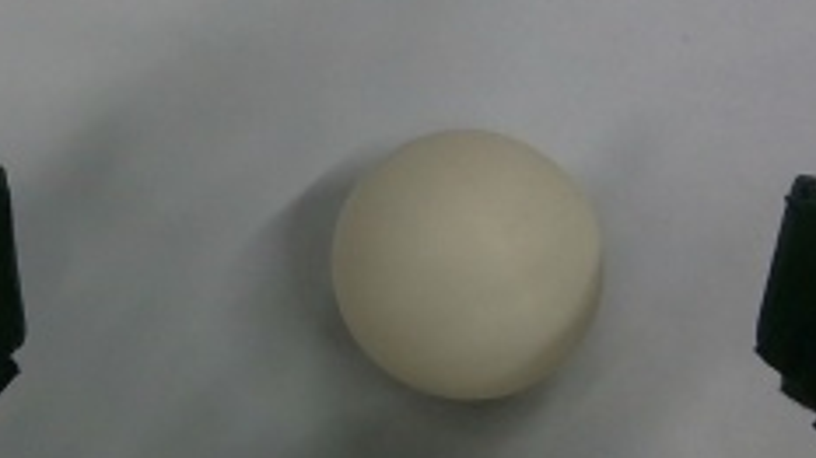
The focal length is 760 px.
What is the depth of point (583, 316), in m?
0.11
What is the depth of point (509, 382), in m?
0.11
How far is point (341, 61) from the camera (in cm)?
14.7
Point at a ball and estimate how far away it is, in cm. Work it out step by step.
Position in the image: (467, 263)
Opposite edges: (330, 265), (600, 265)
Size in the image = 600 - 330 = 270 px
Real size ≈ 3.8 cm
Depth = focal length × real size / size in the image = 760 × 3.8 / 270 = 10.7 cm
